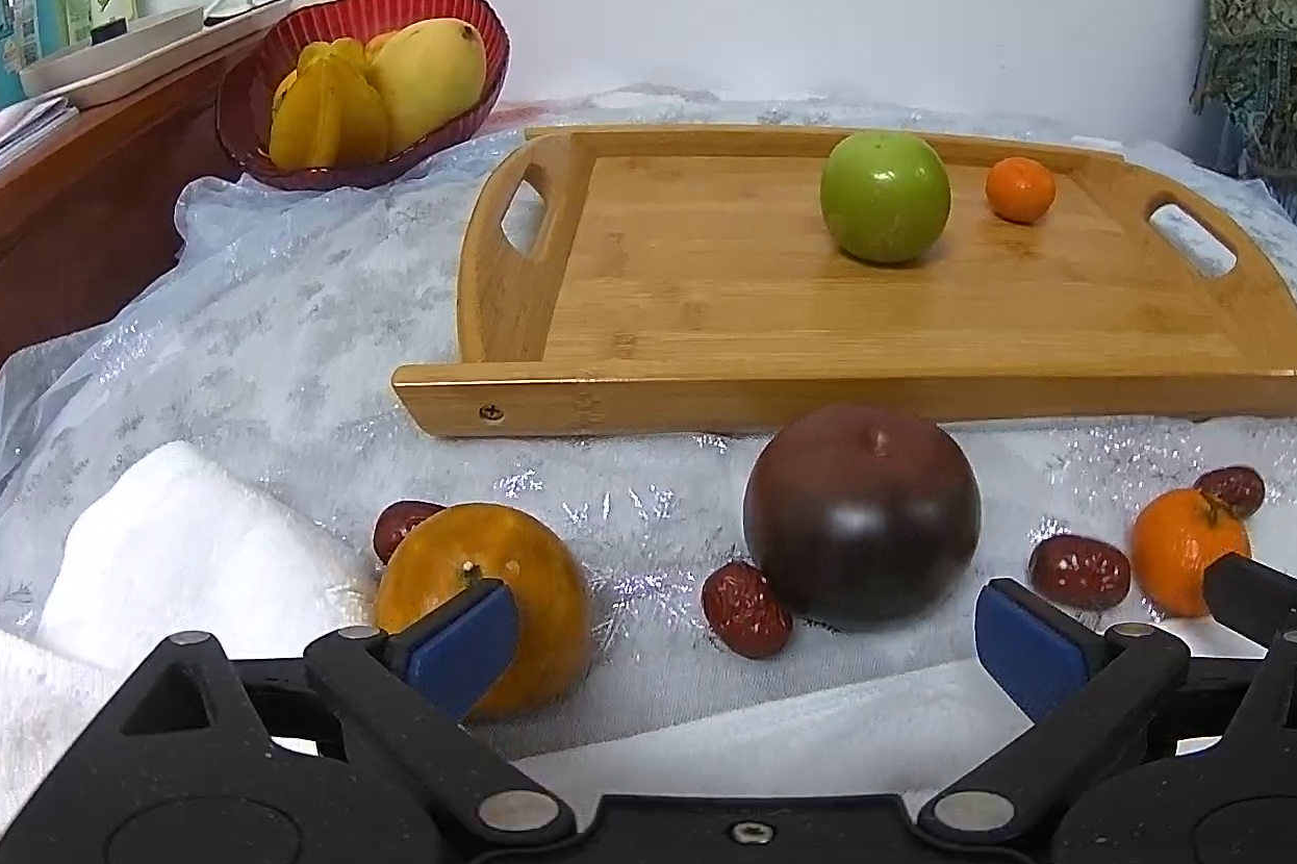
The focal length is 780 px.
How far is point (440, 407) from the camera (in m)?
0.235
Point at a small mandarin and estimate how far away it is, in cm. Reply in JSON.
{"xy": [1021, 191], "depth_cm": 37.3}
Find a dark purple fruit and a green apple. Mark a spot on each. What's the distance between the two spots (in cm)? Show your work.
Dark purple fruit: pixel (862, 529), depth ≈ 18.6 cm
Green apple: pixel (886, 198), depth ≈ 31.1 cm
Offset across the image ≈ 11.8 cm
Depth offset = 31.1 - 18.6 = 12.5 cm
Straight-line distance = √(offset across the image² + depth offset²) = √(11.8² + 12.5²) = 17.2 cm
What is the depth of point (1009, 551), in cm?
22.2
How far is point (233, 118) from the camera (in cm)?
42.7
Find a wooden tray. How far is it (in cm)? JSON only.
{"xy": [756, 326], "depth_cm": 29.4}
